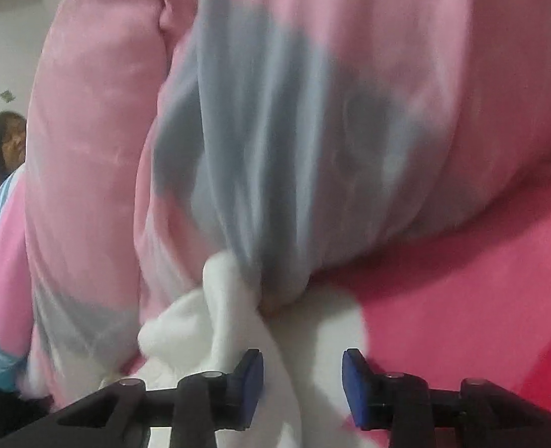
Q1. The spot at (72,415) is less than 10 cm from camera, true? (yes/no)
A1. yes

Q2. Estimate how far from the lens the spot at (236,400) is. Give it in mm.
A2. Close to 89 mm.

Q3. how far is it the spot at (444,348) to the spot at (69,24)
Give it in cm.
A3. Roughly 37.4 cm.

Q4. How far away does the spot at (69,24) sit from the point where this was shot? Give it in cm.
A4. Its depth is about 27.1 cm.

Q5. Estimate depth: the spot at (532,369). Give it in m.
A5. 0.095 m from the camera.

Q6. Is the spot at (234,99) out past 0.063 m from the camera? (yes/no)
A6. yes

